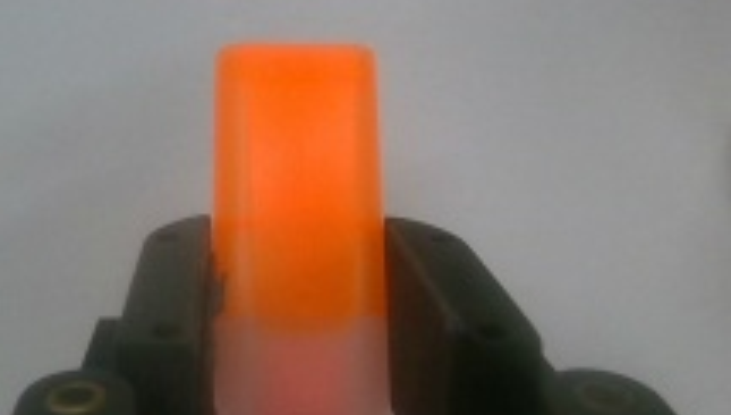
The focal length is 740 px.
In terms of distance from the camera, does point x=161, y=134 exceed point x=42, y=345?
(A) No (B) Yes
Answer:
(B) Yes
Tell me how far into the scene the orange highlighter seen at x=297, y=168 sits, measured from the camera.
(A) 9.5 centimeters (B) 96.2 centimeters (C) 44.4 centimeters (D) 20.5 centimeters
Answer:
(A) 9.5 centimeters
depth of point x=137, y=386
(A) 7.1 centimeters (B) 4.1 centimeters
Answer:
(A) 7.1 centimeters
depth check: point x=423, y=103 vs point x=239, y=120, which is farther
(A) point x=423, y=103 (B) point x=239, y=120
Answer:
(A) point x=423, y=103
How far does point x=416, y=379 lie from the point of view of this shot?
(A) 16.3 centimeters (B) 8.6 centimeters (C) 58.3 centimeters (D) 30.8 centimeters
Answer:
(B) 8.6 centimeters
